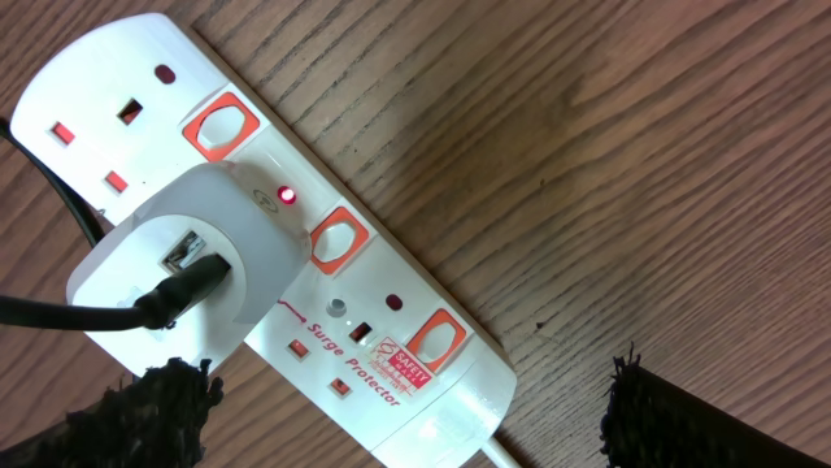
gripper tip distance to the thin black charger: 66mm.
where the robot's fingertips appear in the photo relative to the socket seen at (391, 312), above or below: Below.
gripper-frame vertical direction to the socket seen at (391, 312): Down.
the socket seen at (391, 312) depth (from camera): 158mm.
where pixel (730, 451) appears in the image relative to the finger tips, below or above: Below.
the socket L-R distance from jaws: Left: 8mm.
